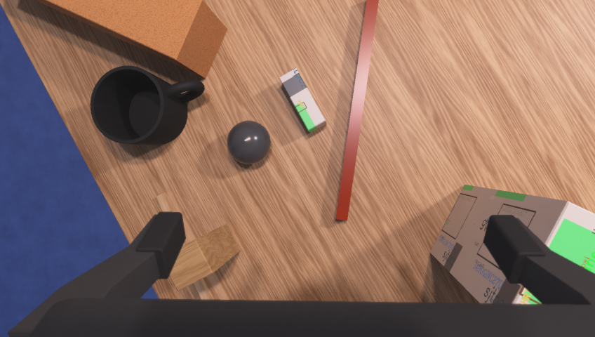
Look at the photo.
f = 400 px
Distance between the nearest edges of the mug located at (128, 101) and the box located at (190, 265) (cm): 10 centimeters
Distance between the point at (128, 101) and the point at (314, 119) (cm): 20 centimeters
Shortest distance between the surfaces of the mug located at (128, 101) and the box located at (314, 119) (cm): 7 centimeters
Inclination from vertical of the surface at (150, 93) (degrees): 90°
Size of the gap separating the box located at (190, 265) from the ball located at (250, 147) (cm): 7 centimeters
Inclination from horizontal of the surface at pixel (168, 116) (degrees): 89°
